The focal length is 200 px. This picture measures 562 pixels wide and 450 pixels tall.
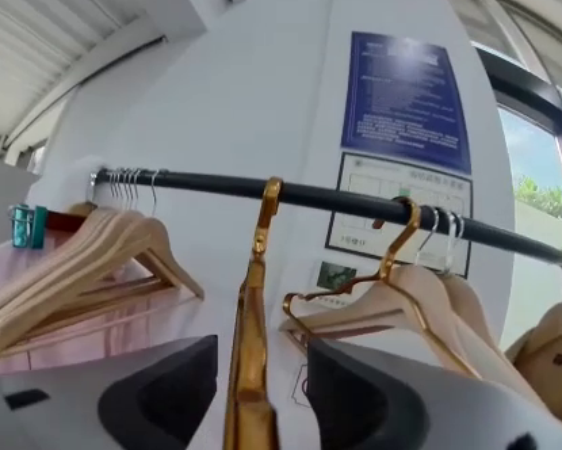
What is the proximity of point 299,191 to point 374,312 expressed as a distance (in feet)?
0.53

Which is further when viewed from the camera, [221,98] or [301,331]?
[221,98]

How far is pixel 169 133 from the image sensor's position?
0.60 m

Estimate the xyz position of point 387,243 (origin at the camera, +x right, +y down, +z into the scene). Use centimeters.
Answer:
(20.7, 3.3, 37.8)

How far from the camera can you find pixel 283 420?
0.37m

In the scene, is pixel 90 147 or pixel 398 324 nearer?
pixel 398 324

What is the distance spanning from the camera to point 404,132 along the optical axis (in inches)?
16.61

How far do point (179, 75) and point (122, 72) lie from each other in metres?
0.57

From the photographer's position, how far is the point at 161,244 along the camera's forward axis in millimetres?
281

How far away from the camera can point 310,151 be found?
1.510 ft

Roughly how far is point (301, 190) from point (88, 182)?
0.38 m

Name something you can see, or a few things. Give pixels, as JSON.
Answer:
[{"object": "golden-brown wooden hanger", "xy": [248, 408]}]

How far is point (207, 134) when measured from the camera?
0.56 metres

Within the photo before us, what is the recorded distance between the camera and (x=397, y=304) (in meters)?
0.19

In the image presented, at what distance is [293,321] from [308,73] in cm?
64.7

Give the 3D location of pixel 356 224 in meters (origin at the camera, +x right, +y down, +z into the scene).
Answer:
(0.150, -0.002, 0.398)

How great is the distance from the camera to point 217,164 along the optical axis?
0.53 m

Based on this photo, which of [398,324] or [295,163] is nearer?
[398,324]
